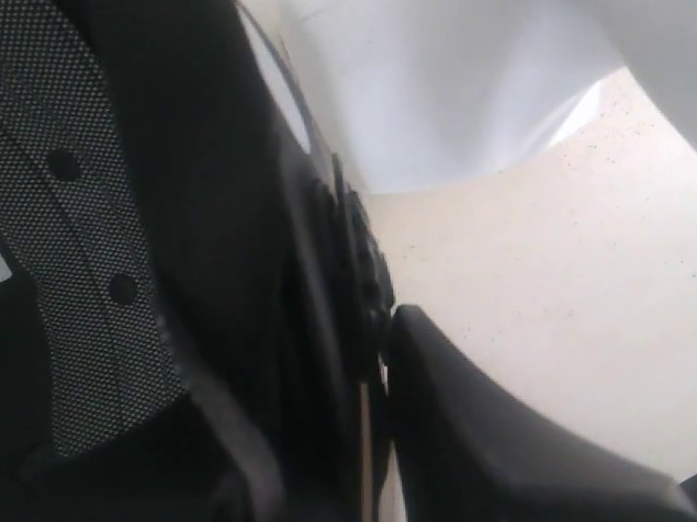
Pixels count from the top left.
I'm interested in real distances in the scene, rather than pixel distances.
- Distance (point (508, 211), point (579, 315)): 0.08 m
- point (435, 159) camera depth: 0.31 m
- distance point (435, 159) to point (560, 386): 0.16 m
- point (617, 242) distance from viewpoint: 0.36 m
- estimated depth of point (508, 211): 0.34 m
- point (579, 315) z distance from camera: 0.34 m
